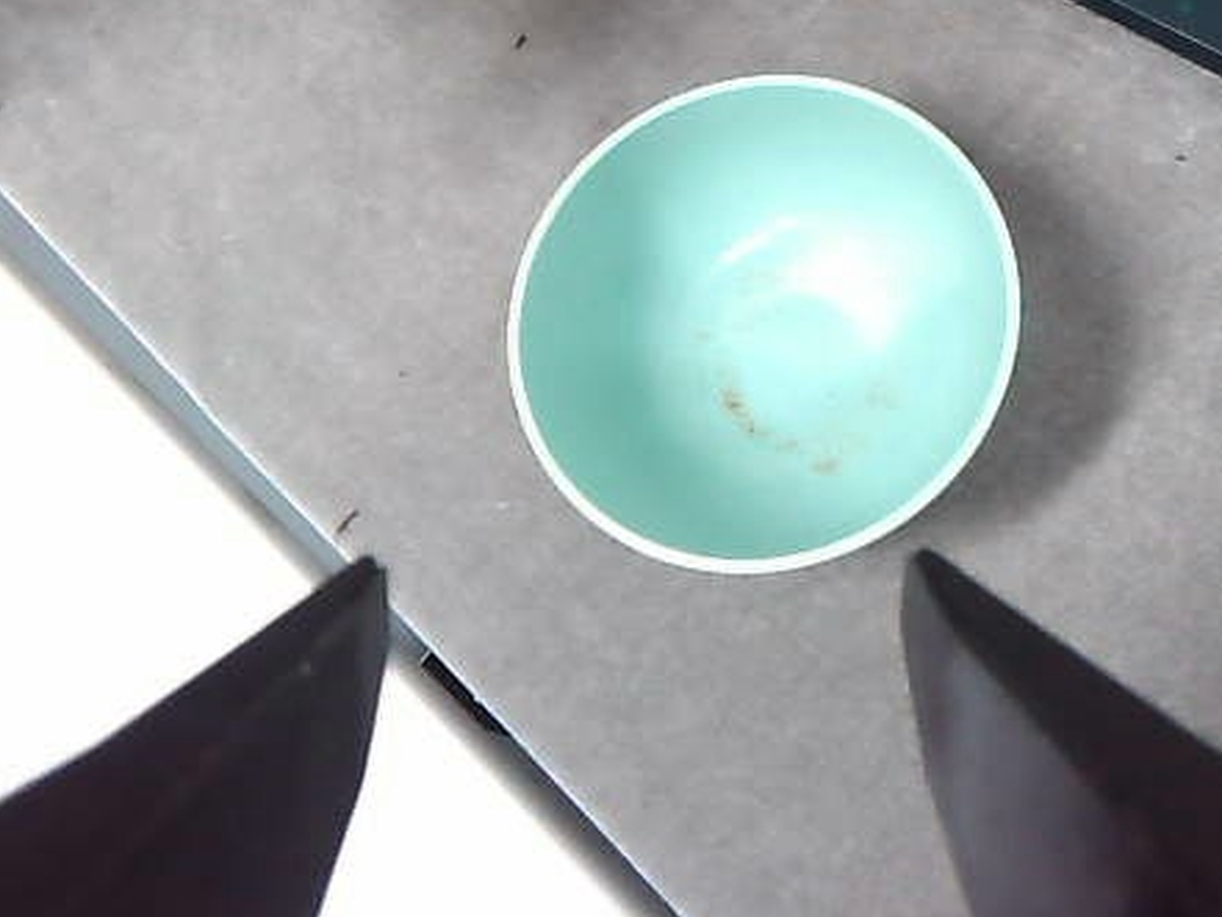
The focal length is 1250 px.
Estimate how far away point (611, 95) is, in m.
0.385
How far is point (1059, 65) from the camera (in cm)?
34.4
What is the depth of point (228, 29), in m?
0.440
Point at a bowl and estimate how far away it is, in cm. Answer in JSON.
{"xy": [766, 300], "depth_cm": 34.4}
